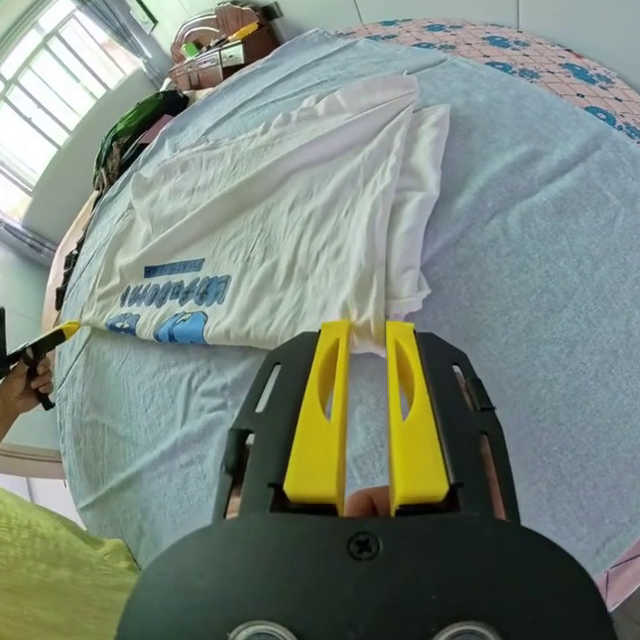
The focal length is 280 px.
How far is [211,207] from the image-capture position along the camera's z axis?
1.229 ft

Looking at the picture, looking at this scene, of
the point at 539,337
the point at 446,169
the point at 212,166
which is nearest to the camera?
the point at 539,337

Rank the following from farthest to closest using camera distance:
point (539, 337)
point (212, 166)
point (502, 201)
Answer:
point (212, 166)
point (502, 201)
point (539, 337)

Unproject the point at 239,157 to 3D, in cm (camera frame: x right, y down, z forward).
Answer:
(-14.1, -26.7, 41.7)

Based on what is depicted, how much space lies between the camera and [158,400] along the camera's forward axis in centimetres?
31.6

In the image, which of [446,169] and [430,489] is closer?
[430,489]

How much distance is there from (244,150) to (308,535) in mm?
511

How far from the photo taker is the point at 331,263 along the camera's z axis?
0.26 m

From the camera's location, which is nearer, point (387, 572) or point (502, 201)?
point (387, 572)

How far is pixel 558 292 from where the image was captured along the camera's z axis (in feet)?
0.57

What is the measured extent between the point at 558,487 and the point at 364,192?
1.058 ft

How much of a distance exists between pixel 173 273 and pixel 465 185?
390 millimetres

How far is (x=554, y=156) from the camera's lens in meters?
0.21

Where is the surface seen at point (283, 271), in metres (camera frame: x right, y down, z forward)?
(-0.039, -0.050, 0.288)

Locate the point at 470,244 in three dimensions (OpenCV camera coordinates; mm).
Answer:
(131, -70, 218)

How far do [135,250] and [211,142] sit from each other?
0.27 m

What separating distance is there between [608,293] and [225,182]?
0.51 metres

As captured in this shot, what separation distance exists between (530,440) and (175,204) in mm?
600

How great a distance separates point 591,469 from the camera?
0.388 feet

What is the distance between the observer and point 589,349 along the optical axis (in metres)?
0.15

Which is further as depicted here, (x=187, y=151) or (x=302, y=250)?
(x=187, y=151)

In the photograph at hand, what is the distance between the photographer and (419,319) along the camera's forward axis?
0.22 m

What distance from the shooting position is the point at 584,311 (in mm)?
158
